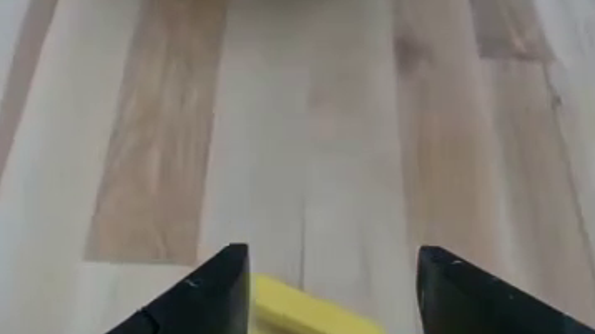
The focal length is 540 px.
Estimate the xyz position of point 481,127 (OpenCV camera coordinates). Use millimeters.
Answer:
(87, -19, 258)

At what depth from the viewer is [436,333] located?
0.310ft

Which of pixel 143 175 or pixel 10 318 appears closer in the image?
pixel 10 318

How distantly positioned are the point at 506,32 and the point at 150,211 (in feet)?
0.669

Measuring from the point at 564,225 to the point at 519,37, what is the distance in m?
0.107

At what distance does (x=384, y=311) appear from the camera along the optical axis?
213 millimetres

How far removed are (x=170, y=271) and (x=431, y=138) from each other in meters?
0.132

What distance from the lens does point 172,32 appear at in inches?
10.98

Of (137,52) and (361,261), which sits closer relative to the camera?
(361,261)

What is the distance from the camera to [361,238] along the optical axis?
228mm

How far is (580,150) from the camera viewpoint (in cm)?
25.4

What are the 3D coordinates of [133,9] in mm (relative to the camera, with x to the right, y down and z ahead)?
(-87, -84, 285)

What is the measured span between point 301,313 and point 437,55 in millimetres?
156

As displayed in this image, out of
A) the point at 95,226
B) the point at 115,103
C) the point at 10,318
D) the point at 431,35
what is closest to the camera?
the point at 10,318

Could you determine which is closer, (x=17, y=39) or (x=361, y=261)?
(x=361, y=261)

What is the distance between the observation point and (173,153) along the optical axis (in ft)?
0.800

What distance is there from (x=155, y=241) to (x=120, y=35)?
116 mm

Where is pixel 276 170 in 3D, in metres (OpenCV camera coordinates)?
(-0.009, 0.002, 0.242)

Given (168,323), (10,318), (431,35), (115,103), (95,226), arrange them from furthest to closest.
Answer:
(431,35) > (115,103) > (95,226) > (10,318) > (168,323)

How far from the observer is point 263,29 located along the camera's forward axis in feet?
0.928

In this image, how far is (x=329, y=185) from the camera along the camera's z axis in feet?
0.785

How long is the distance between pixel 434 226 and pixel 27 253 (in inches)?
6.70

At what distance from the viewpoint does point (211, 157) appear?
0.800 ft
